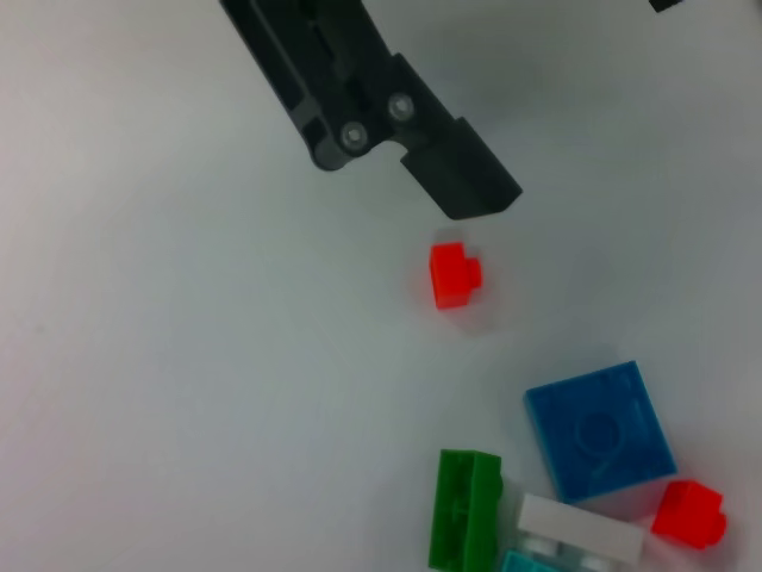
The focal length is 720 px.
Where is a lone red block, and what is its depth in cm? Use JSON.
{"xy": [453, 274], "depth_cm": 20.7}
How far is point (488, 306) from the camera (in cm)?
21.7
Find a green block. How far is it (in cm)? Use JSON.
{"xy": [464, 524], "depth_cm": 19.4}
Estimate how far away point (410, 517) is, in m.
0.202
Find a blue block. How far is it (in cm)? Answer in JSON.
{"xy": [598, 430], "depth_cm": 19.8}
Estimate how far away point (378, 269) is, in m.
0.222
